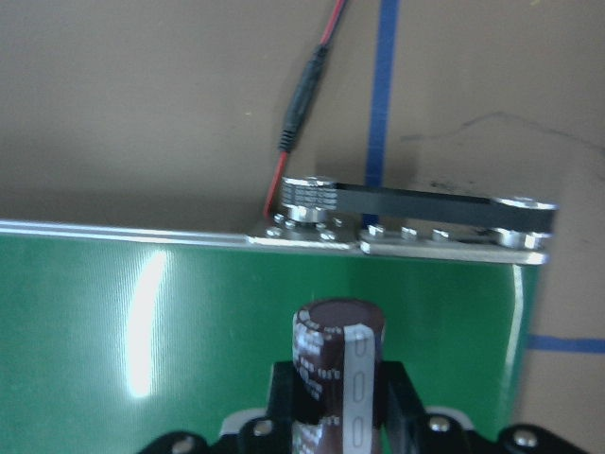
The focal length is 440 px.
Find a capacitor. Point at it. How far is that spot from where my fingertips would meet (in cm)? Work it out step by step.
Where the fingertips would meet: at (337, 388), depth ≈ 16.0 cm
Capacitor: at (338, 331), depth ≈ 13.2 cm
Forward = object depth - fingertip depth = 13.2 - 16.0 = -2.8 cm
Right of the fingertips ≈ -0.2 cm
Down from the fingertips ≈ -2.8 cm
Total distance = √(forward² + right² + down²) = √((-2.8)² + (-0.2)² + (-2.8)²) = 4.0 cm
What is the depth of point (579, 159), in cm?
24.3
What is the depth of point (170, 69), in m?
0.246
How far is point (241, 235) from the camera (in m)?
0.202
